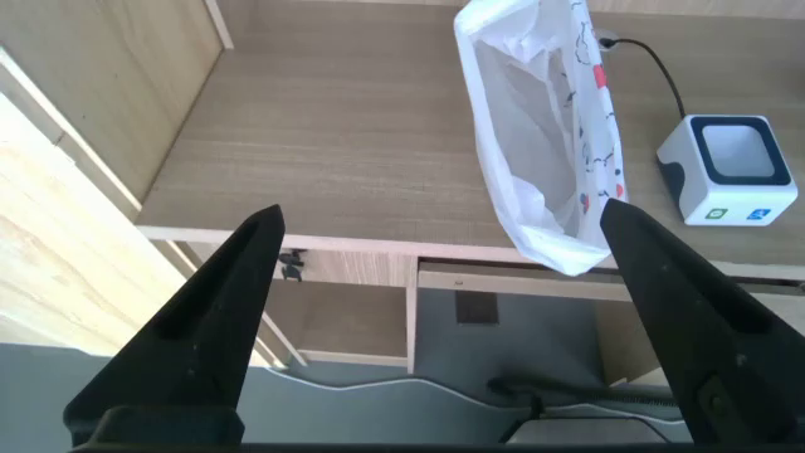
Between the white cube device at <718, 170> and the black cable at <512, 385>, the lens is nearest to the white cube device.
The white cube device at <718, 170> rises 6.7 centimetres from the tabletop.
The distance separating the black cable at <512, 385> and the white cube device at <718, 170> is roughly 76.5 centimetres.
